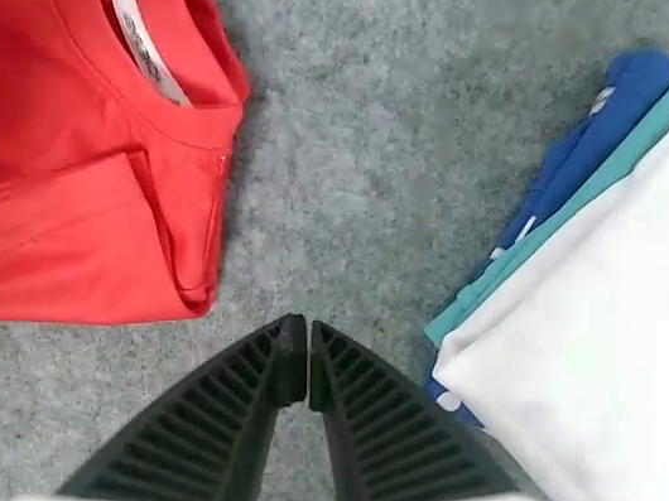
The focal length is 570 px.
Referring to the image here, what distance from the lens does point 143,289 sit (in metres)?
0.227

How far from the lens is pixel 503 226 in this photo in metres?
0.250

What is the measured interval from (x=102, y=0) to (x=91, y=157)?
0.059m

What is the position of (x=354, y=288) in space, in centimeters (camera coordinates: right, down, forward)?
(0.8, 1.6, 24.9)

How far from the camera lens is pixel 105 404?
248mm

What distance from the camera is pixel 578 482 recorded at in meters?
0.209

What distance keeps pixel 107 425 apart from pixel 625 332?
0.211 m

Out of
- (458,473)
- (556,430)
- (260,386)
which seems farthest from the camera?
(556,430)

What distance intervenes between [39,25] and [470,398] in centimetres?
20.9

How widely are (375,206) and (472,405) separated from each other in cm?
8.9

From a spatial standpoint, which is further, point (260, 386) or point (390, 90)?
point (390, 90)

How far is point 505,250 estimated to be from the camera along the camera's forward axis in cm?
24.5

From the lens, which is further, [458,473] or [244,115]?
[244,115]

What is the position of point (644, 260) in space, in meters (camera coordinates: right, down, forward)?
(0.109, 0.003, 0.204)

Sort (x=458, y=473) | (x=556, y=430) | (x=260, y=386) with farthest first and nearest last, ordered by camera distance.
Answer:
(x=556, y=430) → (x=260, y=386) → (x=458, y=473)

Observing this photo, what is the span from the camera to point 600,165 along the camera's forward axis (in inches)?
8.89

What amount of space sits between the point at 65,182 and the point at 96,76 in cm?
4.2

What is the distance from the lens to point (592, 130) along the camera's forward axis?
22.7 cm

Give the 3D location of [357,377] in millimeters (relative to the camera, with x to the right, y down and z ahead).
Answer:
(5, 25, 115)

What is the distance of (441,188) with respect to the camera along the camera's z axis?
246mm

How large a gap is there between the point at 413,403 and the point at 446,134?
164mm

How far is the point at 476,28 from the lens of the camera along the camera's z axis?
238 mm
